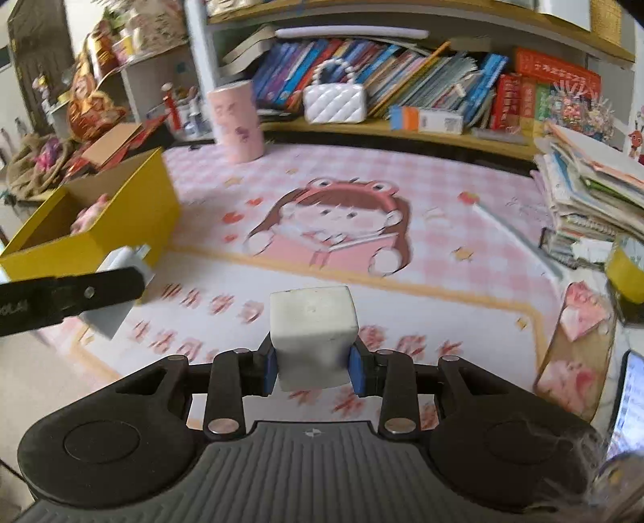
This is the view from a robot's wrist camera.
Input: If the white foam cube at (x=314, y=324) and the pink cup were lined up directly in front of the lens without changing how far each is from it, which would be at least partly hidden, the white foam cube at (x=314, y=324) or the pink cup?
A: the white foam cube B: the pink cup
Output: B: the pink cup
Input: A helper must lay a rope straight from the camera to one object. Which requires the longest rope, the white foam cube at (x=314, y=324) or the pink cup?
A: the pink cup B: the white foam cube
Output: A: the pink cup
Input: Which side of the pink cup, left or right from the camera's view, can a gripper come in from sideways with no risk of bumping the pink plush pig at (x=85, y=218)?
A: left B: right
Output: B: right
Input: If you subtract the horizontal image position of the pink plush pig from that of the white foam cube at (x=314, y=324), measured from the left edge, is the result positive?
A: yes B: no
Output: A: yes
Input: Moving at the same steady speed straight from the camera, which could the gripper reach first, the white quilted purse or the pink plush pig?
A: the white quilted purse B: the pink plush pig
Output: B: the pink plush pig
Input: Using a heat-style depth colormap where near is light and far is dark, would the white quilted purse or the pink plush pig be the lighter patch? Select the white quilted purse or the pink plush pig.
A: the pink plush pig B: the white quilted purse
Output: A: the pink plush pig
